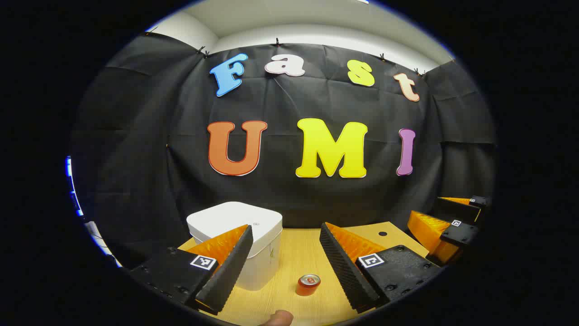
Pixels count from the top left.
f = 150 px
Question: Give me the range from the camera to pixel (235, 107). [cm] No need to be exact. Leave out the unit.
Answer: 65

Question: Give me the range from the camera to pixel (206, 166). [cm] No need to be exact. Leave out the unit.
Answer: 64

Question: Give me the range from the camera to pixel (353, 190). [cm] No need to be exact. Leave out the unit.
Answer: 64

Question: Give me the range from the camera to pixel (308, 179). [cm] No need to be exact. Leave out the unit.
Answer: 64

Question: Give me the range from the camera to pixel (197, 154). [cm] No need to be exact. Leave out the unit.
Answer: 64

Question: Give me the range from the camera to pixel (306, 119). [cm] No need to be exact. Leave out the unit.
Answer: 64

